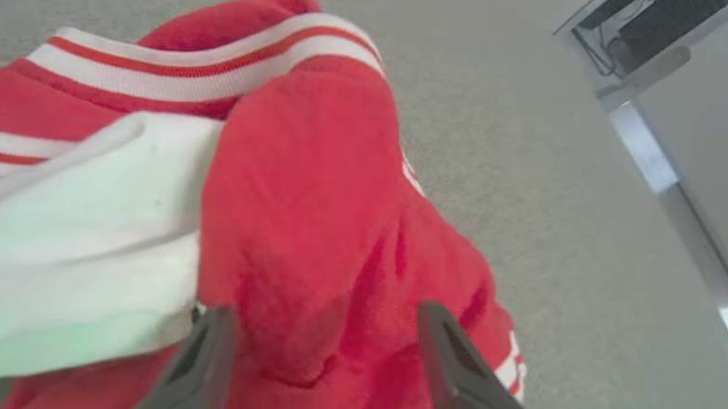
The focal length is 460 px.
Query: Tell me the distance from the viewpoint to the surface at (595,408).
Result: 25.4 centimeters.
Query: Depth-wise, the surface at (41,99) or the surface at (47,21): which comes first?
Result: The surface at (41,99).
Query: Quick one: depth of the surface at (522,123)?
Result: 35.8 centimeters.
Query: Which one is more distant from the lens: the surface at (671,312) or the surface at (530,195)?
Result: The surface at (671,312).
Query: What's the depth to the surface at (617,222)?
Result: 37.6 centimeters.
